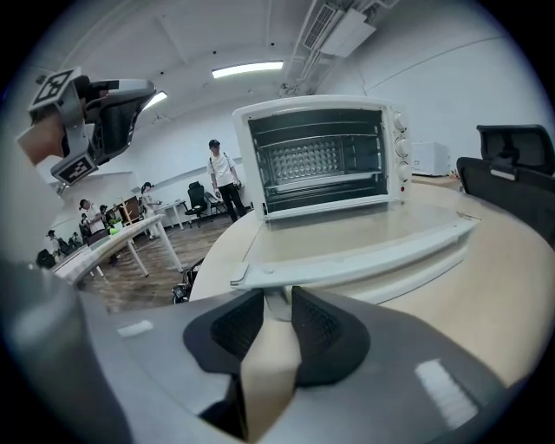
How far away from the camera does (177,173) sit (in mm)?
3136

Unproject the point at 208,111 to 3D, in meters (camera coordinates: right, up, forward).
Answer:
(-1.855, 3.000, 2.683)

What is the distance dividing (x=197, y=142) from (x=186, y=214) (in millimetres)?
2019

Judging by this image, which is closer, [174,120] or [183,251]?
[183,251]

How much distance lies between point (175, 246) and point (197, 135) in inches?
116.50

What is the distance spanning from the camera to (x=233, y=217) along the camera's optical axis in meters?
2.741

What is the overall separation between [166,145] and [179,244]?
2948 millimetres

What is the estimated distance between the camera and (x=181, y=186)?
3320mm

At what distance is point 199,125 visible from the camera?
2.785 meters

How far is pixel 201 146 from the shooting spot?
119.40 inches

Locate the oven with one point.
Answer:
(321, 157)

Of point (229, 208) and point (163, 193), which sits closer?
point (229, 208)

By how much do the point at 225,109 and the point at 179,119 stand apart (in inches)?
53.58

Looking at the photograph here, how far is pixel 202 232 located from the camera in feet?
8.856

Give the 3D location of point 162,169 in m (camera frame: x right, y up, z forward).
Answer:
(-3.395, 1.538, 2.991)

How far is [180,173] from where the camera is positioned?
124.50 inches

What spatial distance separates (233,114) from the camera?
229 millimetres

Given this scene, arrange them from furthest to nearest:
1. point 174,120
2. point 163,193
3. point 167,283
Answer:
point 163,193 → point 174,120 → point 167,283

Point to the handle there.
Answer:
(277, 299)
